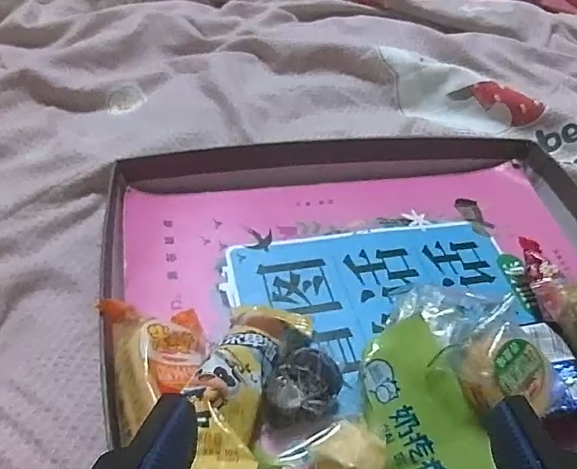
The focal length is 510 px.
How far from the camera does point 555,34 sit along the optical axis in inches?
21.81

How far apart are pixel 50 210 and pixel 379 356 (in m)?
0.215

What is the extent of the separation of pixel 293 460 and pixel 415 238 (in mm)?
170

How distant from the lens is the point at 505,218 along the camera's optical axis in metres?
0.325

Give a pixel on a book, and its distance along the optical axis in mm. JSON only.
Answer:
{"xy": [341, 272], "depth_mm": 280}

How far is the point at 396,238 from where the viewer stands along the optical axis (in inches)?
11.92

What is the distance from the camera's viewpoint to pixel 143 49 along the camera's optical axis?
43.1cm

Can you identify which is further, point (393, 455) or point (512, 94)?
point (512, 94)

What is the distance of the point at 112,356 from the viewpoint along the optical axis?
203mm

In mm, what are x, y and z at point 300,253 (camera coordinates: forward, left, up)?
(289, -7, -11)

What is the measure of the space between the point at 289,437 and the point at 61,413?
0.345 ft

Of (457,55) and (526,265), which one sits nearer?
(526,265)

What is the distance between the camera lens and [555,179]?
0.337 m

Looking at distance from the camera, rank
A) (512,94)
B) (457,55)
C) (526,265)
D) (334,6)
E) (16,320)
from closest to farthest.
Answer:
(16,320) < (526,265) < (512,94) < (457,55) < (334,6)

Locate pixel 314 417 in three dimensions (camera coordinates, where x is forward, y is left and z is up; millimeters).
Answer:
(192, -9, -72)

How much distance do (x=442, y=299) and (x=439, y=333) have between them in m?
0.023

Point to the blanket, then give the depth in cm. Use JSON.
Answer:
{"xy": [45, 98], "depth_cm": 36.8}

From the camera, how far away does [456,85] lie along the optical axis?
414 millimetres

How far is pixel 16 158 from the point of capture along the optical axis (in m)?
0.320
